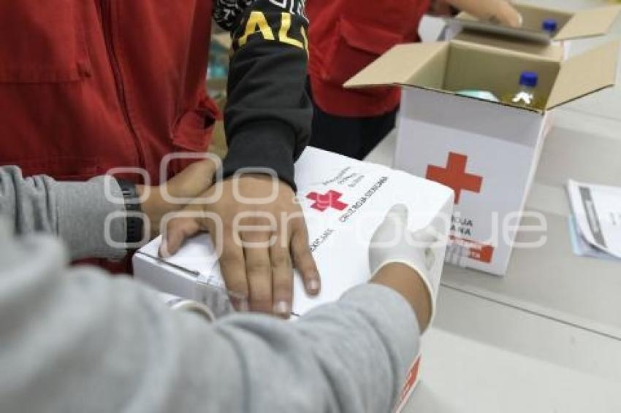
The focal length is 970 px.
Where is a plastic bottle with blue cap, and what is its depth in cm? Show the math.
Location: (526, 92)
Edge pixels: (520, 105), (534, 71)
Apparent size = sqrt((534 - 520)^2 + (105 - 71)^2) = 37 px
True size ≈ 6.4 cm
Distance from the camera = focal length * true size / apparent size = 970 * 6.4 / 37 = 167.8 cm
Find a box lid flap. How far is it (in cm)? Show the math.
Location: (397, 65)
Edge pixels: (345, 87), (447, 43)
Apparent size = sqrt((447 - 345)^2 + (87 - 43)^2) = 111 px
True size ≈ 18.1 cm
Distance from the camera = focal length * true size / apparent size = 970 * 18.1 / 111 = 158.2 cm
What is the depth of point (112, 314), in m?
0.894
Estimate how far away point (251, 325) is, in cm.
99.4
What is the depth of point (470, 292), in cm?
152.6
